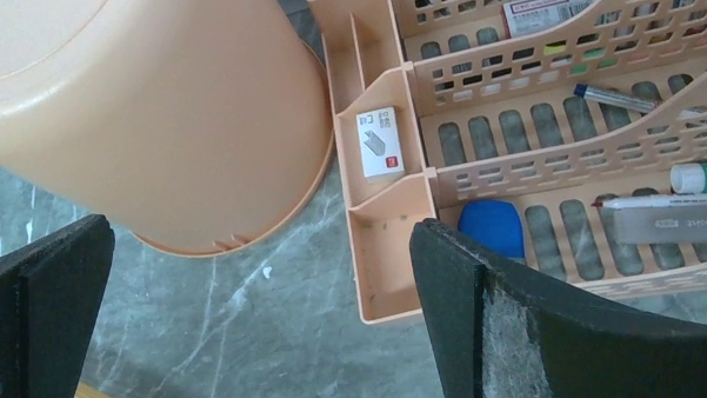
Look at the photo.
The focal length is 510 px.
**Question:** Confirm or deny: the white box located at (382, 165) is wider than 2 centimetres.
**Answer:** Yes

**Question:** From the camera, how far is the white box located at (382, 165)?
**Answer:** Approx. 38 centimetres

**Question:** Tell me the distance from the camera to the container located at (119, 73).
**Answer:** Approx. 24 centimetres

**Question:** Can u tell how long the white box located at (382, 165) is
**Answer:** Approx. 5 centimetres

